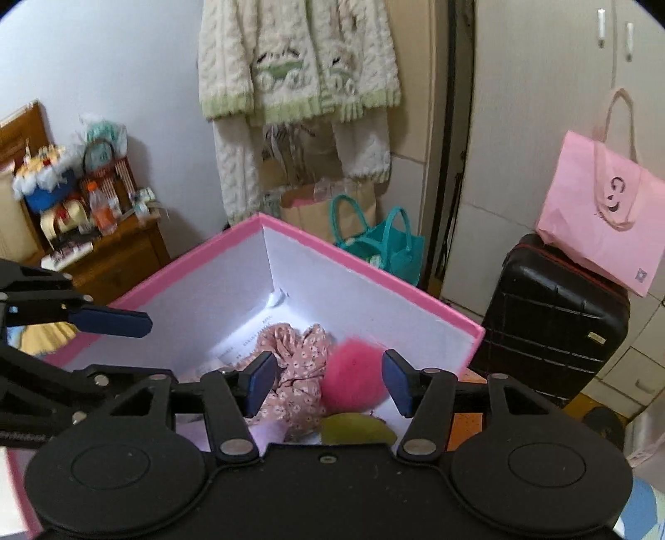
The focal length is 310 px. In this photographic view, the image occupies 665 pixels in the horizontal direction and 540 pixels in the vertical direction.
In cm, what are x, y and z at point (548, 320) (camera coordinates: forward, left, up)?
(55.5, -48.7, -6.9)

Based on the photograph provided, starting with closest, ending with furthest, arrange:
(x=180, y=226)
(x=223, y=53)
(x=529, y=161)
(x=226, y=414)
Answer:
(x=226, y=414), (x=223, y=53), (x=529, y=161), (x=180, y=226)

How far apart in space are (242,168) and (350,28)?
1.654ft

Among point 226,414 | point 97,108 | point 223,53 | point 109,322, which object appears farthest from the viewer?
point 97,108

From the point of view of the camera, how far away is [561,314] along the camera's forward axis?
0.524 metres

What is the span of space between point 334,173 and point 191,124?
644mm

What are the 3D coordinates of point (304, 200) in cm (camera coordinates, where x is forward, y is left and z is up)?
(101.2, 7.7, 29.9)

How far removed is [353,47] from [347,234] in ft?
1.913

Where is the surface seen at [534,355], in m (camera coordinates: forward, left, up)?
(0.614, -0.499, -0.159)

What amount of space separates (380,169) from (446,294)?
48.9 centimetres

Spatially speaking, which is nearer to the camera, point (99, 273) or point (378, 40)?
point (378, 40)

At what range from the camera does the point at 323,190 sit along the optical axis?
98.7cm

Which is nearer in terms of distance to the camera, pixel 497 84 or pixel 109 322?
pixel 109 322

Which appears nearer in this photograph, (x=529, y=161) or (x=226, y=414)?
(x=226, y=414)

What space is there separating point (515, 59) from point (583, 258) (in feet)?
1.561

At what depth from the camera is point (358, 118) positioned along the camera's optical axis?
0.794 metres

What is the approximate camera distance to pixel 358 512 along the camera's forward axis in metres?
0.040

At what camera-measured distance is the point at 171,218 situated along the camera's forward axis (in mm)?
1232

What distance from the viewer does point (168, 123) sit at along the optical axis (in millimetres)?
1006

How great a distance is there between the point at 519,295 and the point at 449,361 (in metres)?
0.534

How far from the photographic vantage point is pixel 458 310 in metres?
1.014

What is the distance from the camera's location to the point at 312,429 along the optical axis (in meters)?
0.214

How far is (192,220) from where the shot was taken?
4.305 feet
